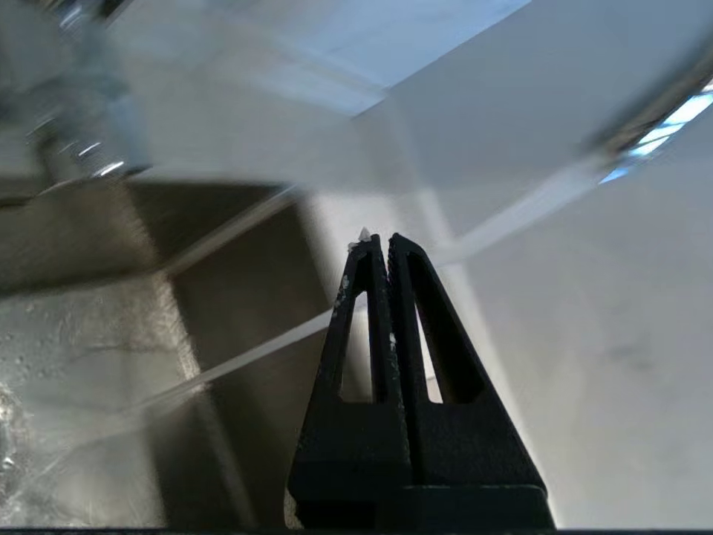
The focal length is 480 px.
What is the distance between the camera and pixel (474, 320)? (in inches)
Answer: The depth is 22.7 inches.
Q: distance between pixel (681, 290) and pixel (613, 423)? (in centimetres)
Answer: It's about 16.0 centimetres.
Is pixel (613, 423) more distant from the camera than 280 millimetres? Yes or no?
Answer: Yes
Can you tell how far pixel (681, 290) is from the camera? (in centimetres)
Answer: 48.8 centimetres.
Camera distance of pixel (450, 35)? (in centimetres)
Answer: It's roughly 55.4 centimetres from the lens.
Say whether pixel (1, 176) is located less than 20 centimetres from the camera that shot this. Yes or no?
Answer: No
